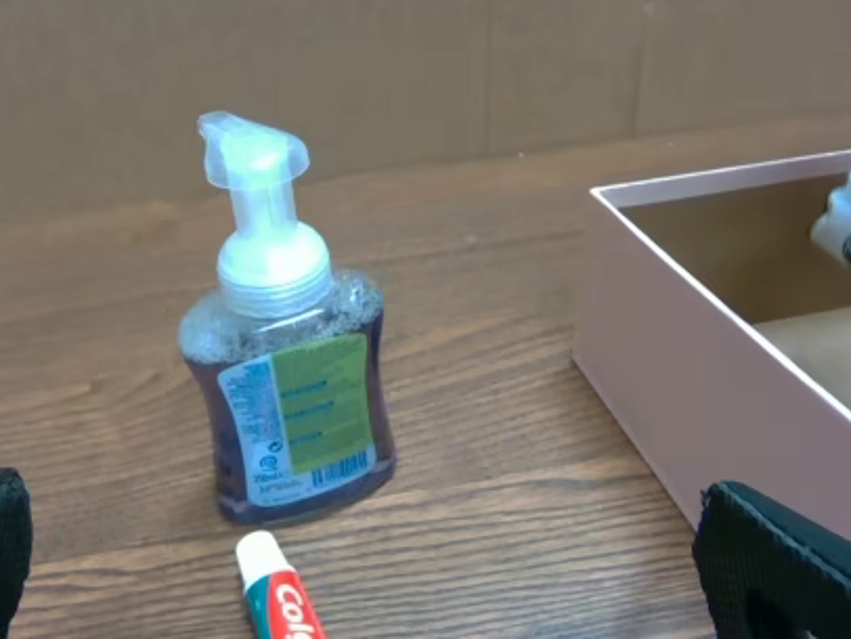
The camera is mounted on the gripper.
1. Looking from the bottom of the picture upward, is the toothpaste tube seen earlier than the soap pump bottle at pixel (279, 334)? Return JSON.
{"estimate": "yes"}
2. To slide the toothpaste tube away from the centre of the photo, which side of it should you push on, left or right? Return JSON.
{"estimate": "right"}
